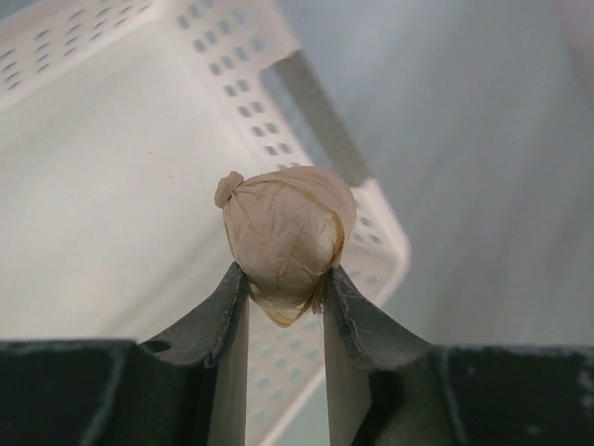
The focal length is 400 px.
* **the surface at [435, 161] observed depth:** 387 mm.
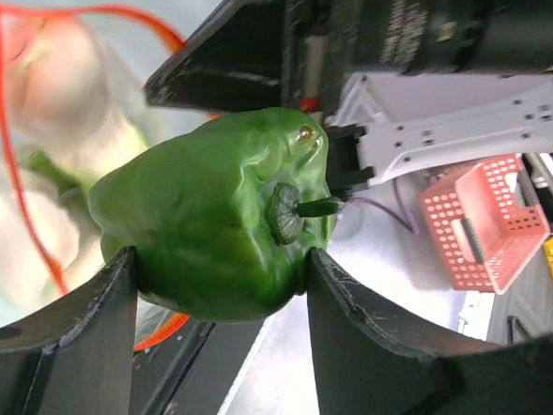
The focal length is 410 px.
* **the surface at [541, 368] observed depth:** 40 mm.
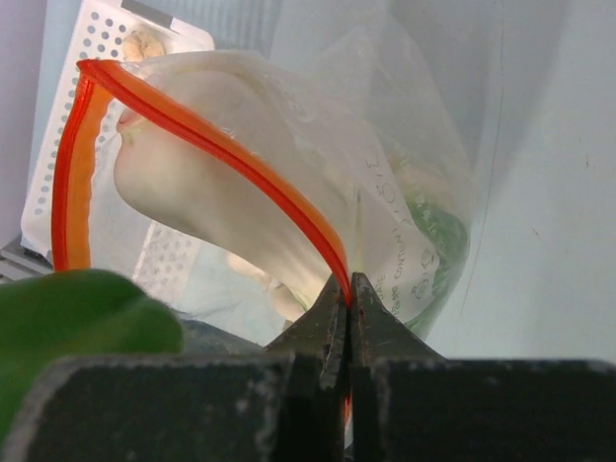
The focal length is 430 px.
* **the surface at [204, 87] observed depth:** 140 mm.
